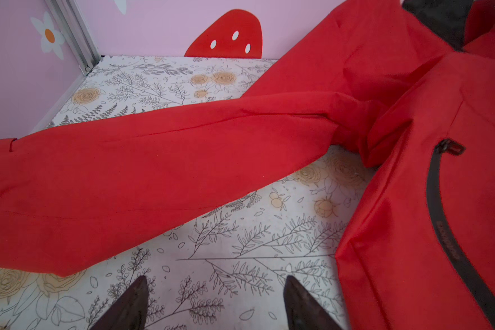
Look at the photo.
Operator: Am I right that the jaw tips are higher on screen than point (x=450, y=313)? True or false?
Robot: True.
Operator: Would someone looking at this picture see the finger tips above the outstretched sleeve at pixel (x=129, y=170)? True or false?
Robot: False.
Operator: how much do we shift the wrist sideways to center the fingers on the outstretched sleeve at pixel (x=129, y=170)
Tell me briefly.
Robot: Approximately 0.095 m left.
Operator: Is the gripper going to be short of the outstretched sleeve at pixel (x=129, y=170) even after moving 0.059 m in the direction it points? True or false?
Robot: true
